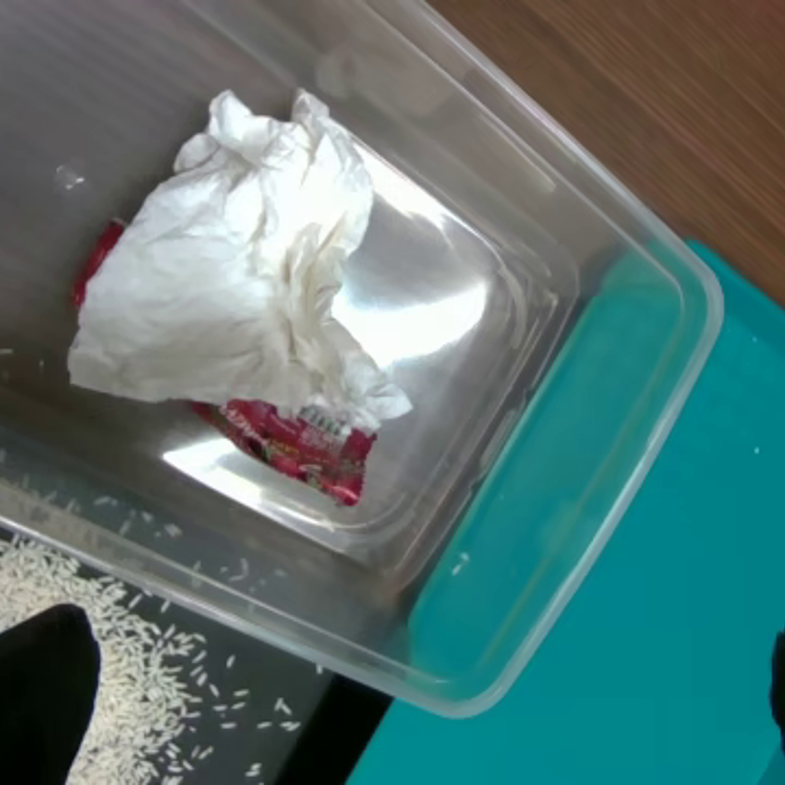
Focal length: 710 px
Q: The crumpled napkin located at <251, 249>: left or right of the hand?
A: left
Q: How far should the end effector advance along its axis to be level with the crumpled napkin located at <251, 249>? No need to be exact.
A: 19 centimetres
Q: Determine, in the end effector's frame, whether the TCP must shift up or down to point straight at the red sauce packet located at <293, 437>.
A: down
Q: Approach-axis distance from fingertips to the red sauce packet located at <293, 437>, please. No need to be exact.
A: 17 centimetres
